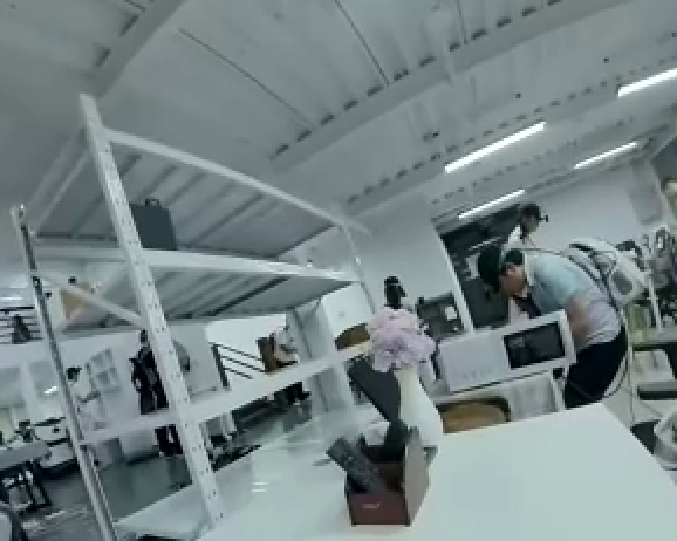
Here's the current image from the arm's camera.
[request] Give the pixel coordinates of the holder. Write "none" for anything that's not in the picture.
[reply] x=397, y=476
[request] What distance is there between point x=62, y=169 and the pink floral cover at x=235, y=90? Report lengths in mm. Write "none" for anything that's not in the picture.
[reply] none
